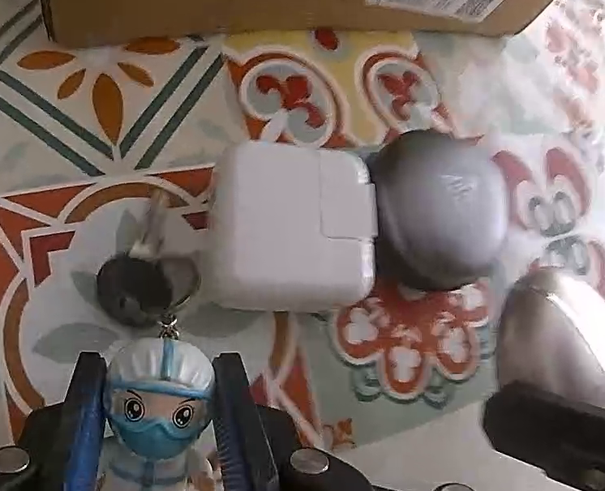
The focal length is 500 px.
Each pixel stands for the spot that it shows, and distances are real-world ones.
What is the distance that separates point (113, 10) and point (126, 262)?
83mm

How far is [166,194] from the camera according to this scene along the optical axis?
0.151 m

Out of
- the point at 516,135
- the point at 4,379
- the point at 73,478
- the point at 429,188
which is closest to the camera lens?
the point at 73,478

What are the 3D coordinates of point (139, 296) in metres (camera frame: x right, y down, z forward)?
(-0.045, 0.014, 0.132)

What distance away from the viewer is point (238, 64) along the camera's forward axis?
175mm

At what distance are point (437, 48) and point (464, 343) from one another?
131mm

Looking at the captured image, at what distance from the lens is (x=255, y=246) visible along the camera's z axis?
126 mm

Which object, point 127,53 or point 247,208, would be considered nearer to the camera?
point 247,208

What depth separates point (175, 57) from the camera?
167mm

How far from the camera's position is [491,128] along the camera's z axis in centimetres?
21.1

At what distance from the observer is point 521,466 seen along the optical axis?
6.73 inches

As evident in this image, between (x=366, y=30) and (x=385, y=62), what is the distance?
0.68 inches

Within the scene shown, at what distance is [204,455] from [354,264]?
0.217 ft

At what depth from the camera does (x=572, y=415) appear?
3.93 inches

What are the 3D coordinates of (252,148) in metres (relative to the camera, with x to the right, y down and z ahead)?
(-0.013, -0.026, 0.133)

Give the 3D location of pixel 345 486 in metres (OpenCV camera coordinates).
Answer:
(0.009, 0.039, 0.076)

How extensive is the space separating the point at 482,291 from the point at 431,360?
0.036 metres

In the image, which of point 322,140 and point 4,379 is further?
point 322,140

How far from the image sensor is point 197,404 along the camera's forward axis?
102 mm

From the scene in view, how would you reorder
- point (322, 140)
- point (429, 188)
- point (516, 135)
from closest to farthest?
1. point (429, 188)
2. point (322, 140)
3. point (516, 135)

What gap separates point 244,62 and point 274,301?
0.310 ft

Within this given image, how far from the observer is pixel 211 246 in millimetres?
128

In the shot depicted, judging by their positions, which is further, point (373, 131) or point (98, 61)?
point (373, 131)
